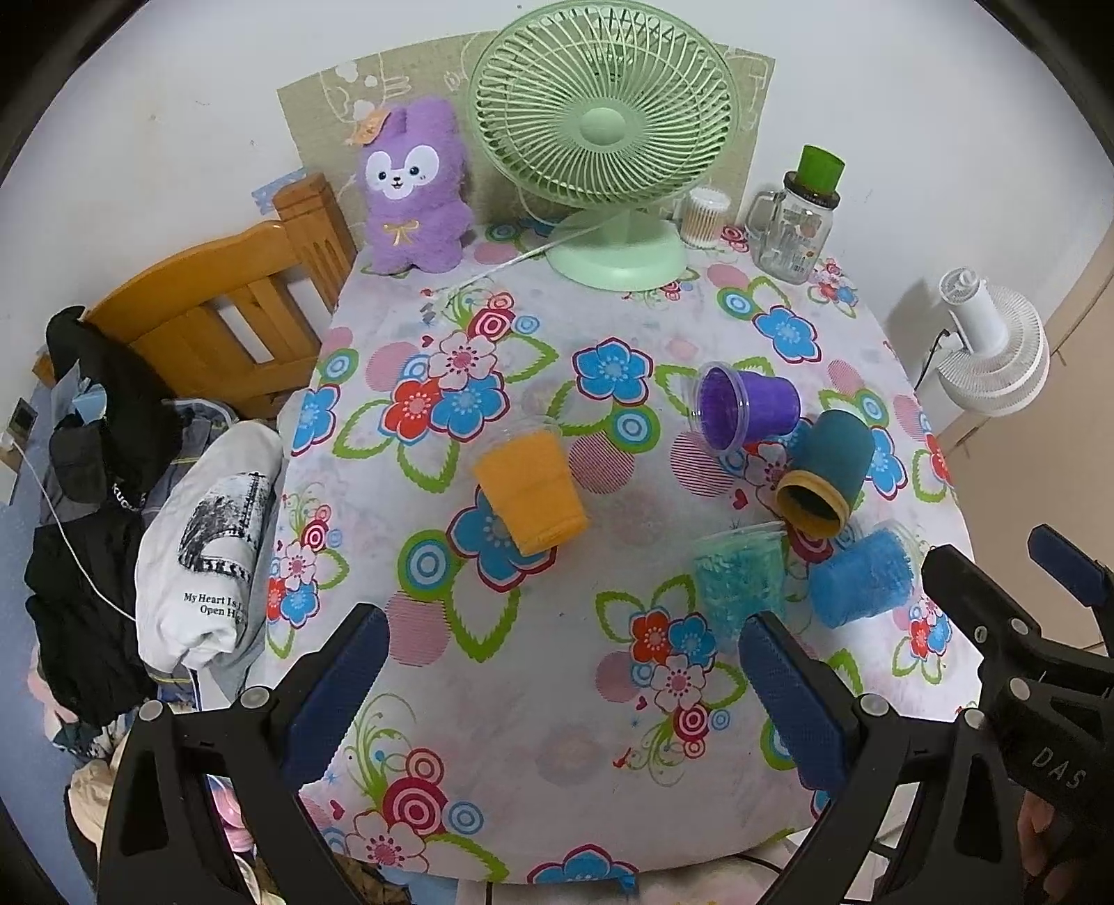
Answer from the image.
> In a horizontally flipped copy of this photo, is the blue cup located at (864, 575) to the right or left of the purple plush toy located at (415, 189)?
left
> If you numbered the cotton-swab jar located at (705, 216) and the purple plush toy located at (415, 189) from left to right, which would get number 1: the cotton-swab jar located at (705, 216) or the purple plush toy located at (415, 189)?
the purple plush toy
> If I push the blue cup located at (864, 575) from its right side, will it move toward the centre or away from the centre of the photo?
toward the centre
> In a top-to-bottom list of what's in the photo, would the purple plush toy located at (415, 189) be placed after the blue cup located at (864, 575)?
no
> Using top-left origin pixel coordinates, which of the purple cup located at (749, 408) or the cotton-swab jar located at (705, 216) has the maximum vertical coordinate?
the purple cup
